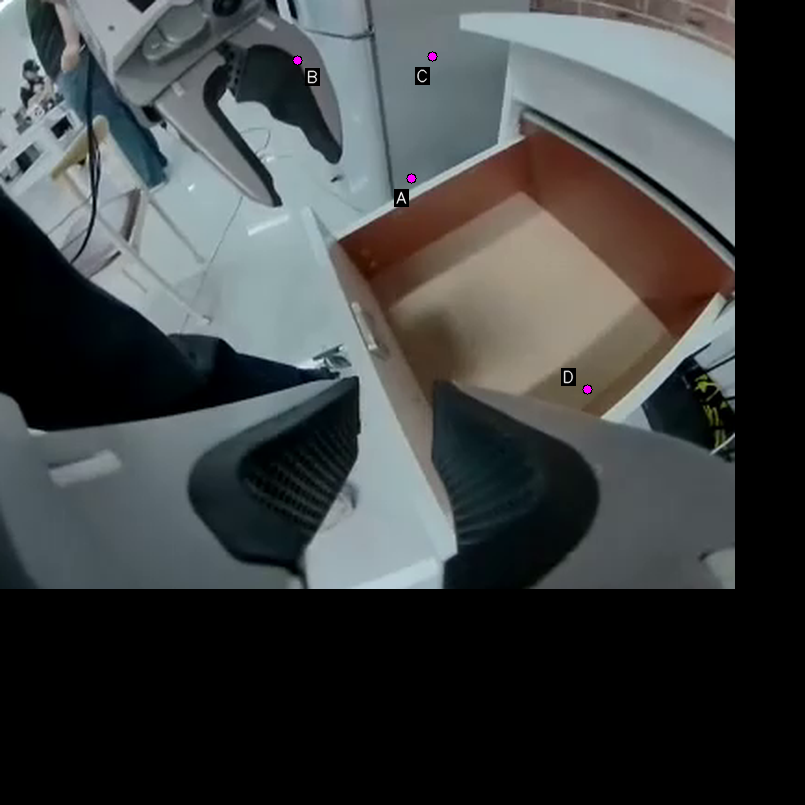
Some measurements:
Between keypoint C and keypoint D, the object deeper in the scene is keypoint C.
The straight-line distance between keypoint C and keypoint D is twenty-seven inches.
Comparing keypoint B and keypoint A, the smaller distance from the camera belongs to keypoint B.
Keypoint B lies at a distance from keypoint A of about twenty-six inches.
